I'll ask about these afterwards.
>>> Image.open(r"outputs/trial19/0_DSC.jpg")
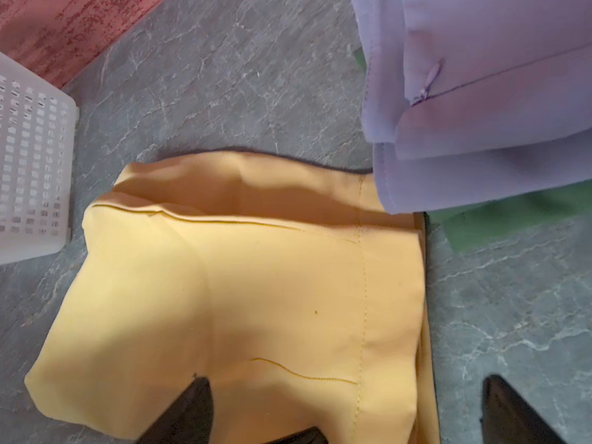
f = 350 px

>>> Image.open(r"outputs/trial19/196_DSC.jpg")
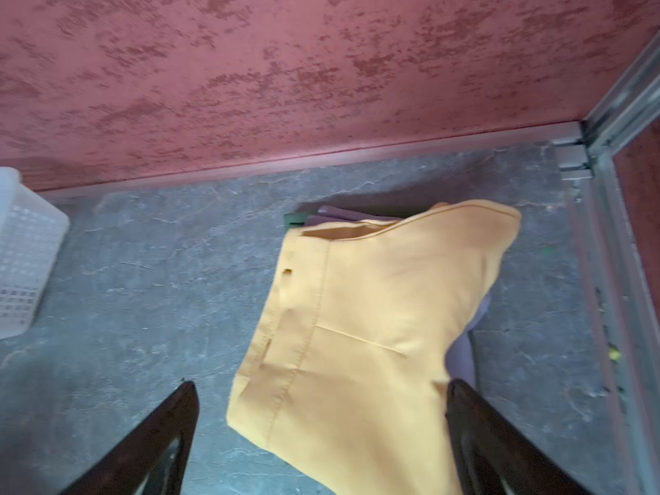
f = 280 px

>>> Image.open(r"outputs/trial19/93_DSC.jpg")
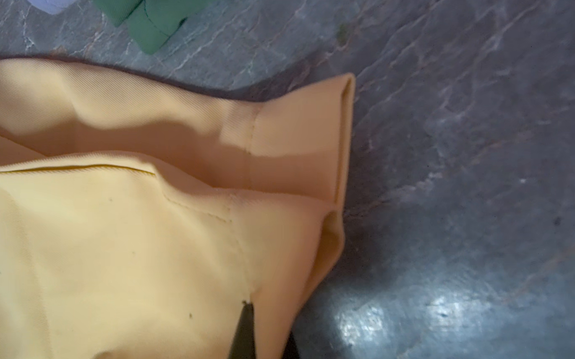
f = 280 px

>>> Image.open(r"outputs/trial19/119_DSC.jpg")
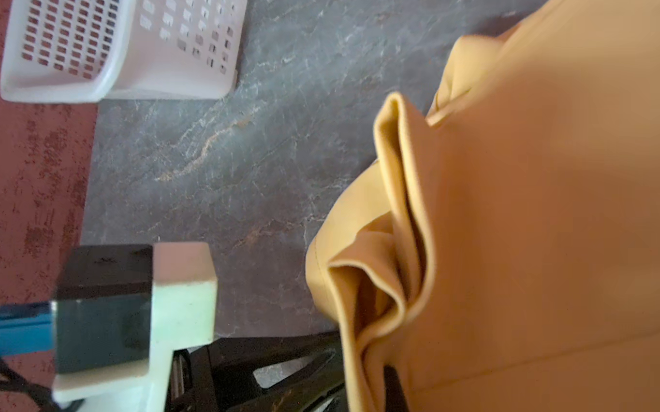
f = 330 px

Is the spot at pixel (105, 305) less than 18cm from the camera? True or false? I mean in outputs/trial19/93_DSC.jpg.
True

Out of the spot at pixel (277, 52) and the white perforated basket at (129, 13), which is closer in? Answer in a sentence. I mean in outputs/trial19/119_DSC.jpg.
It looks like the white perforated basket at (129, 13) is nearer.

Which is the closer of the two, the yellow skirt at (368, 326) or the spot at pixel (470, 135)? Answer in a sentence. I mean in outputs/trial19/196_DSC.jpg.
The yellow skirt at (368, 326) is closer to the camera.

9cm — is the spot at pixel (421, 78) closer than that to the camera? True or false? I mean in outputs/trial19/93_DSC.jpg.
False

